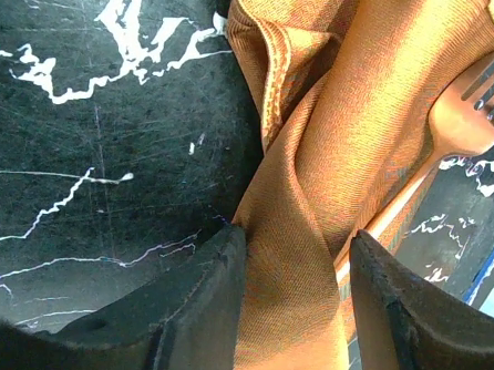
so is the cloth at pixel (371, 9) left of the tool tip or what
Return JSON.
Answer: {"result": false}
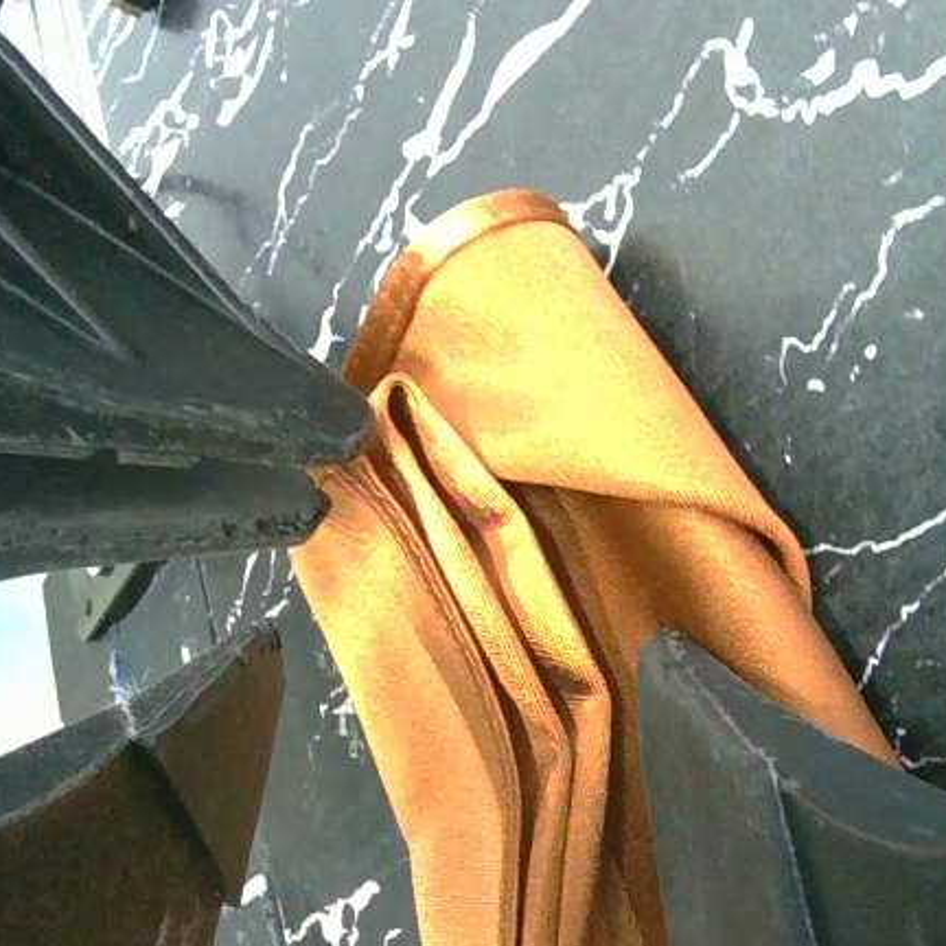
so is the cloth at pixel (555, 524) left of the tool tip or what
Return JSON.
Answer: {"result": false}
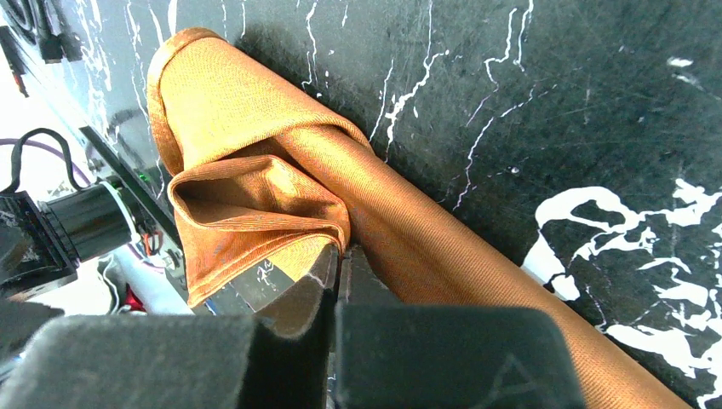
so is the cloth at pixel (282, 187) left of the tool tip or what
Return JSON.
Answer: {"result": true}
